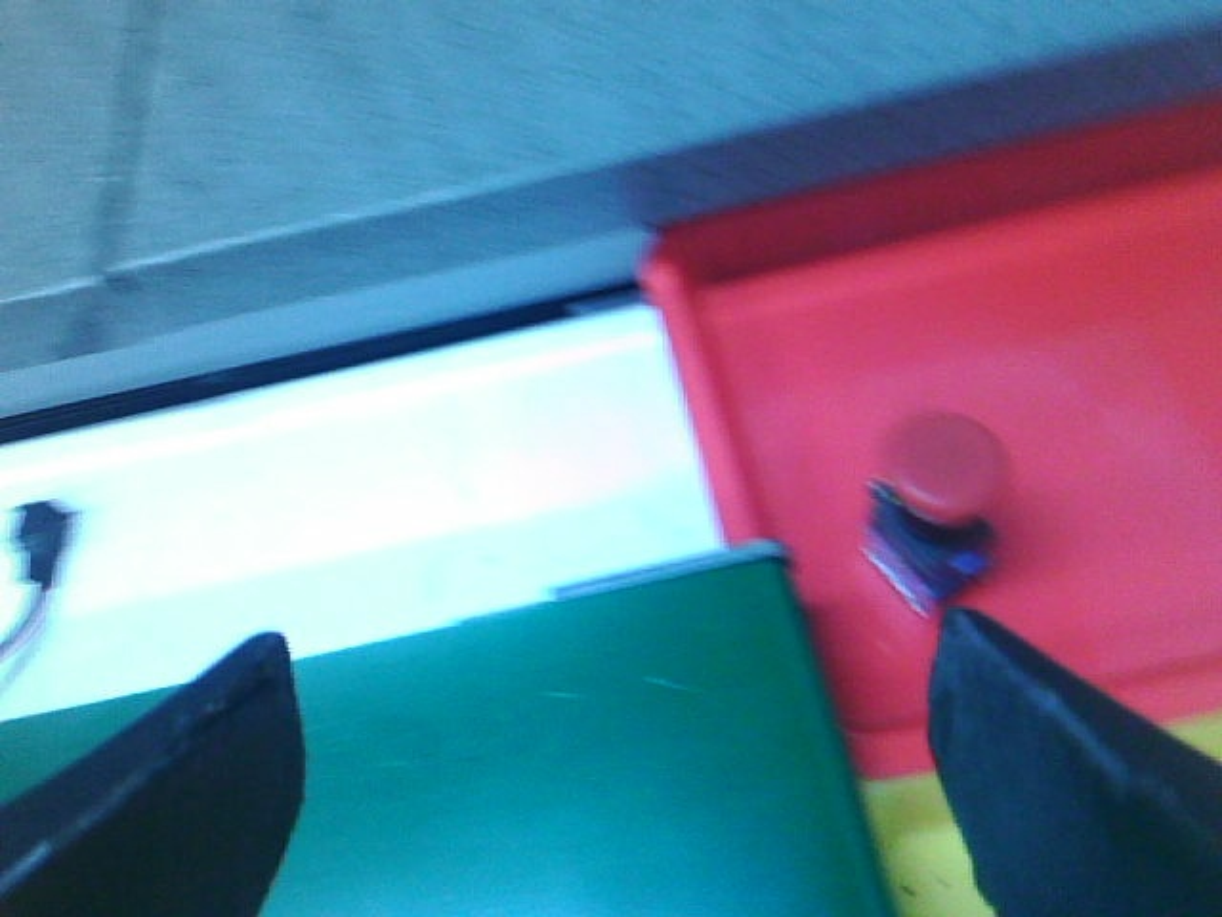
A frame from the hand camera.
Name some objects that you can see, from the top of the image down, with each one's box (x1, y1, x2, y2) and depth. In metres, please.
red tray: [642, 101, 1222, 778]; 0.422 m
red cylindrical object: [882, 413, 1008, 527]; 0.297 m
black cable connector: [0, 501, 76, 661]; 0.417 m

